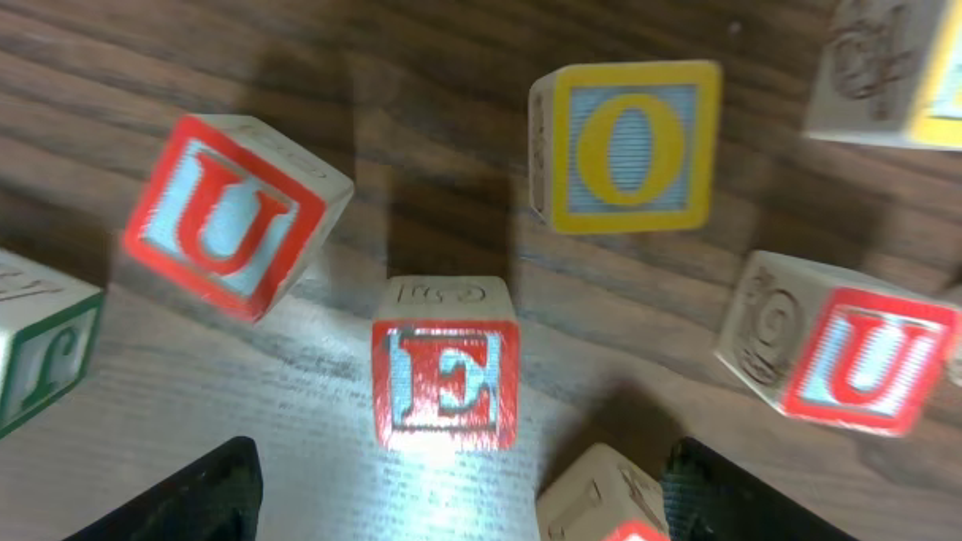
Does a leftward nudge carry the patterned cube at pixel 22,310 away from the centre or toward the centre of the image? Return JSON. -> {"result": "away from the centre"}
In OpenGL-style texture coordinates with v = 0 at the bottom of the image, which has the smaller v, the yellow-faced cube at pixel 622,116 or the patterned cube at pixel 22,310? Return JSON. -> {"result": "the patterned cube"}
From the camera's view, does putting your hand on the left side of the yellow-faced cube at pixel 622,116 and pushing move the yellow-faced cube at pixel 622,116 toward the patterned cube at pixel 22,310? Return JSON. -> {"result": "no"}
